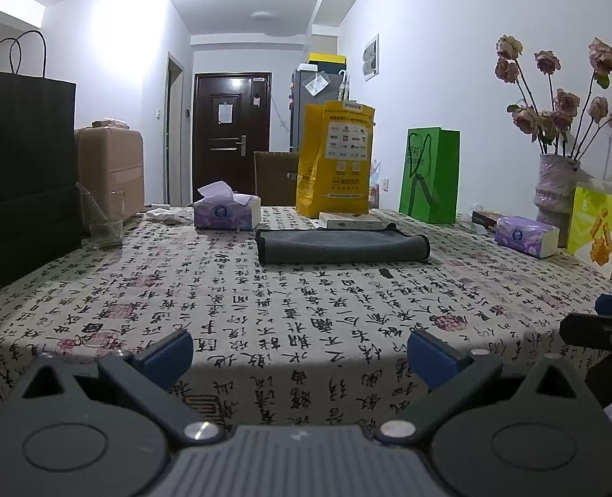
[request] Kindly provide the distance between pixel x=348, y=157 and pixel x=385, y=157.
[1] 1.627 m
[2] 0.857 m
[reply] 1
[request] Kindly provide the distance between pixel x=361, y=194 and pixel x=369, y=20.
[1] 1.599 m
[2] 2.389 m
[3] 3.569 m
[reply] 2
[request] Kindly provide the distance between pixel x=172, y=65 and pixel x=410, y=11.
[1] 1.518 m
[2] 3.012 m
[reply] 2
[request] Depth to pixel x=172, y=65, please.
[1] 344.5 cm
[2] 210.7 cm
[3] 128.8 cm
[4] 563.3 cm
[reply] 1
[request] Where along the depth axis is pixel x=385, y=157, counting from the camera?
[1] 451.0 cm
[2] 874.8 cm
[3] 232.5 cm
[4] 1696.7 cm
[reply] 3
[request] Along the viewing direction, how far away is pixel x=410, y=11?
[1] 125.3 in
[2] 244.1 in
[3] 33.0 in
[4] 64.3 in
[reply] 4
